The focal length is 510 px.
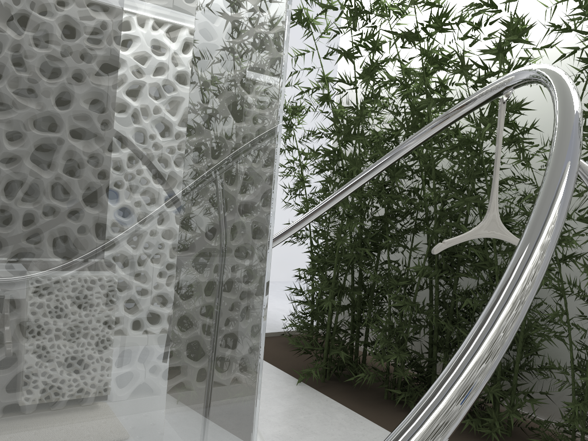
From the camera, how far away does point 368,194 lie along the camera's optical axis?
169 inches

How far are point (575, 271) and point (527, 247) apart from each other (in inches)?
130

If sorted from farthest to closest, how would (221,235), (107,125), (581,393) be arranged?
(581,393), (221,235), (107,125)

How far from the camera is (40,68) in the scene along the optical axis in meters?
1.26

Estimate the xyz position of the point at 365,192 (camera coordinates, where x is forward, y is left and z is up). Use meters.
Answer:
(4.53, -0.64, 0.25)

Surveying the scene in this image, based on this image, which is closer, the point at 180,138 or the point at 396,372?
the point at 180,138

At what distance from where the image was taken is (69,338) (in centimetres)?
134

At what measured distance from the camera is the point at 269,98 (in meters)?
1.63

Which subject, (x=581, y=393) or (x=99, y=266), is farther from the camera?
(x=581, y=393)

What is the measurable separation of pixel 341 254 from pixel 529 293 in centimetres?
358

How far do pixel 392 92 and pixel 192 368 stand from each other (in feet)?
14.6

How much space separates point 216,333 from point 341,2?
1016 centimetres

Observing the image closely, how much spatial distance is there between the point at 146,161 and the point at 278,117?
18.1 inches

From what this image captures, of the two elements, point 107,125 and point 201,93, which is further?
point 201,93

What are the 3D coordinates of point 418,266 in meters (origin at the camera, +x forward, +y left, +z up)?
(3.79, -0.93, -0.34)

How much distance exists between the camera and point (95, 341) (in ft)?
4.52

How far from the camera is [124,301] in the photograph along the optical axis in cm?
141

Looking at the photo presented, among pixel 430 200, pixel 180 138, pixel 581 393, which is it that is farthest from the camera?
pixel 430 200

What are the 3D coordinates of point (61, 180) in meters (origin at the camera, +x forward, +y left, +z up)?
(1.30, 0.60, 0.10)

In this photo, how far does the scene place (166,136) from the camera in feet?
4.76

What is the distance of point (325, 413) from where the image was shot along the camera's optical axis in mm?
3628

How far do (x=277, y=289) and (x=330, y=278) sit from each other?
465cm

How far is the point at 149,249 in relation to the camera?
144 cm
